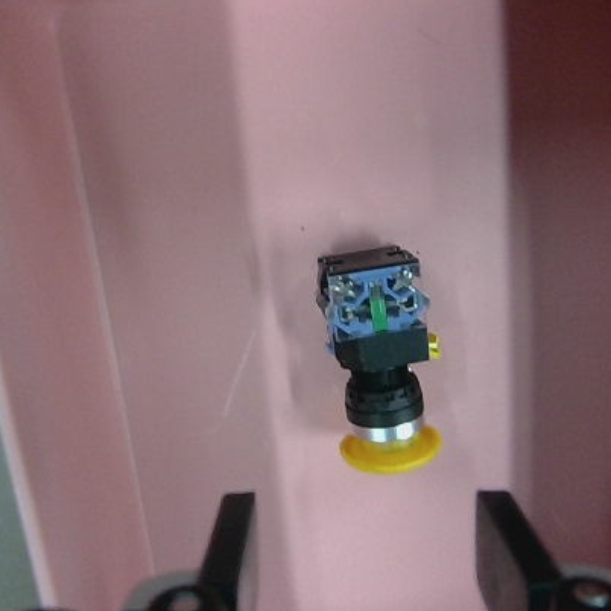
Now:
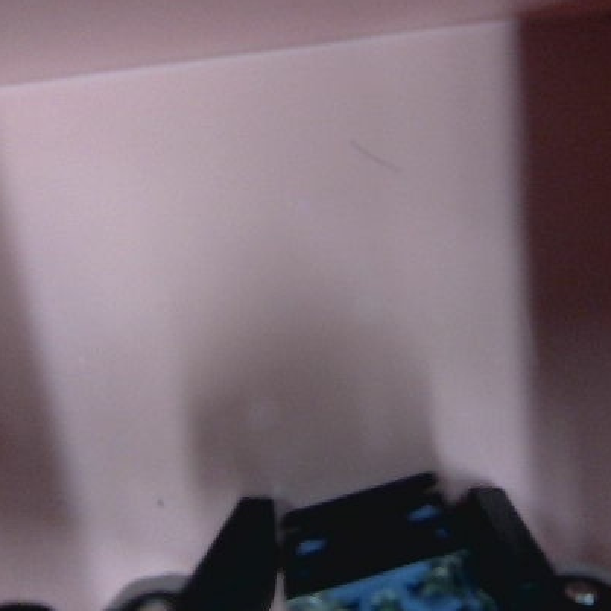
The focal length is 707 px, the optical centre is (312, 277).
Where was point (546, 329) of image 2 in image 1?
[511, 136]
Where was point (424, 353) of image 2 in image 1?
[449, 147]
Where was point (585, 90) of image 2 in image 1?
[536, 7]
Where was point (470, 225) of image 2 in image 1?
[476, 77]
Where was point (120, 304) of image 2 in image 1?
[293, 113]
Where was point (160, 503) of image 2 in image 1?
[304, 229]
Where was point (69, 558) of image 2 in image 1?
[252, 260]
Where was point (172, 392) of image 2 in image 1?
[316, 164]
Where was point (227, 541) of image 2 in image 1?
on the gripper
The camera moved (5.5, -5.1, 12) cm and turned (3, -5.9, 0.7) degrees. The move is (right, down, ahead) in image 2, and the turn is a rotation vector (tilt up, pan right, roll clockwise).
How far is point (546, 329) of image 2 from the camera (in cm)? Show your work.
In image 1: (511, 136)
Lens distortion: small
Corrected for the turn = (511, 136) rotated by (-3, 5.9, -0.7) degrees = (588, 167)
Disparity in y = 167 − 329 = -162 px
Pixels from centre = 167 − 277 = -110 px
Depth = (focal length × move down − pixels from centre × move ahead) / disparity = (707 × (-5.1) − (-110) × 12) / (-162) = (-3605.7 − (-1320)) / (-162) = -2285.7 / (-162) = 14.1 cm
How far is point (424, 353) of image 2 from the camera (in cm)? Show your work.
In image 1: (449, 147)
Lens distortion: small
Corrected for the turn = (449, 147) rotated by (-3, 5.9, -0.7) degrees = (523, 180)
Disparity in y = 180 − 353 = -173 px
Pixels from centre = 180 − 277 = -97 px
Depth = (focal length × move down − pixels from centre × move ahead) / disparity = (707 × (-5.1) − (-97) × 12) / (-173) = (-3605.7 − (-1164)) / (-173) = -2441.7 / (-173) = 14.1 cm
